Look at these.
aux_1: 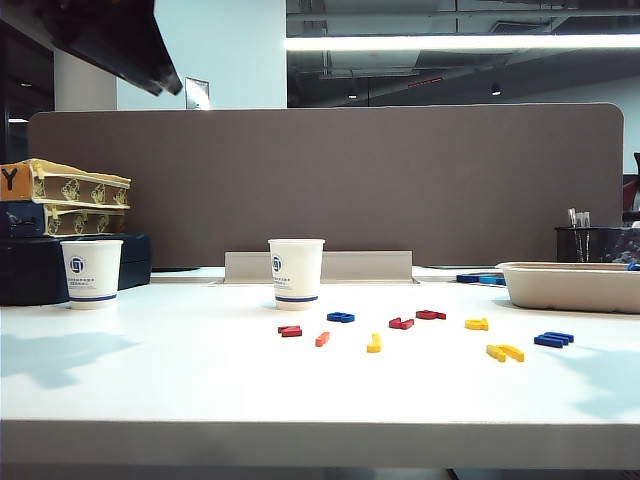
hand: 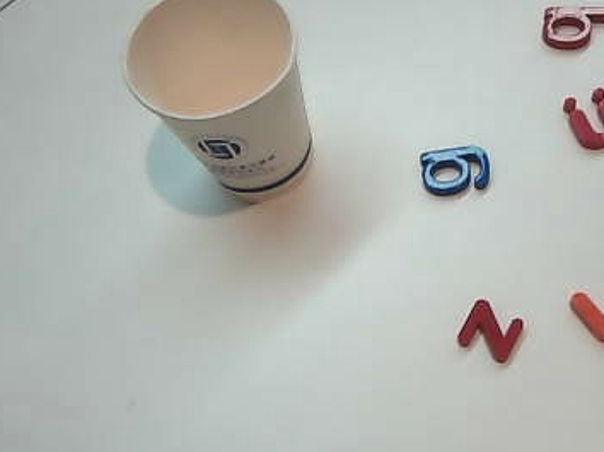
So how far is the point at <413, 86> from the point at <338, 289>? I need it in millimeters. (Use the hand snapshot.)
116 millimetres

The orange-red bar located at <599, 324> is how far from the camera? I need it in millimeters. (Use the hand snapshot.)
314 millimetres

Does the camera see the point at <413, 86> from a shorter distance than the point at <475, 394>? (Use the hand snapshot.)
no

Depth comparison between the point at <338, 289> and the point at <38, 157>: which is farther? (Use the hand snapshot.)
the point at <38, 157>

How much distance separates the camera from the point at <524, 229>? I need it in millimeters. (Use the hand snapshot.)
346 millimetres

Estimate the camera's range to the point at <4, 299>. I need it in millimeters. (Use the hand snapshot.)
392 millimetres

